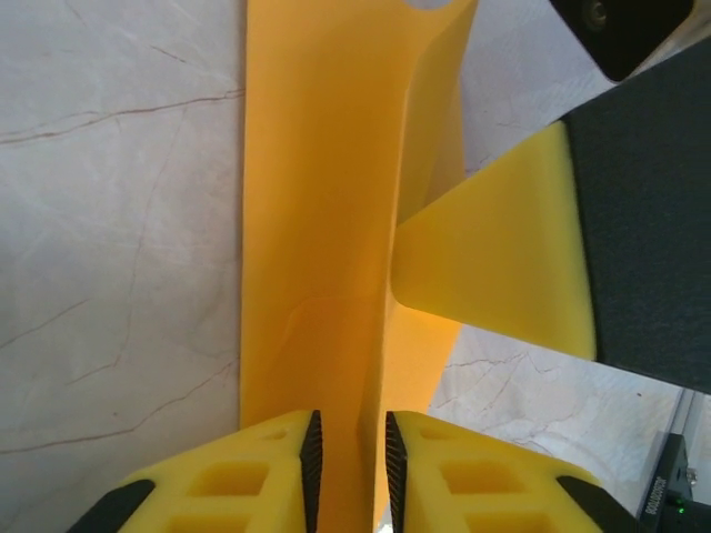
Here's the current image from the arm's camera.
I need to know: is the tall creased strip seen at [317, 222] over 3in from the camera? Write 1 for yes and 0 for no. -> 1
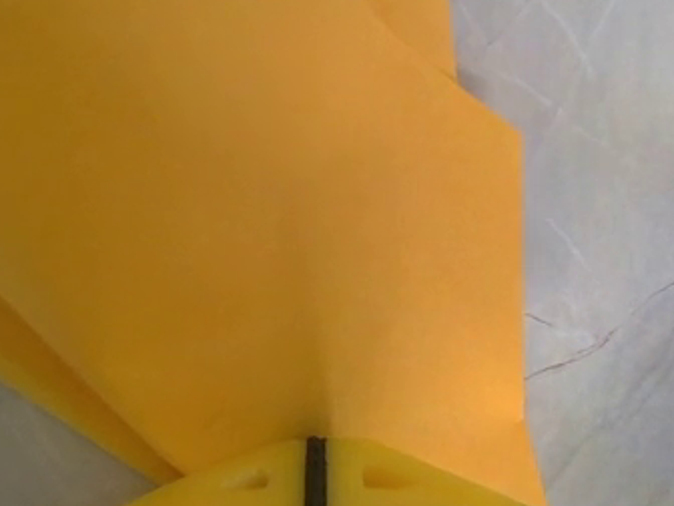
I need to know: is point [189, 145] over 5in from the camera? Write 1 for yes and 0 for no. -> 0
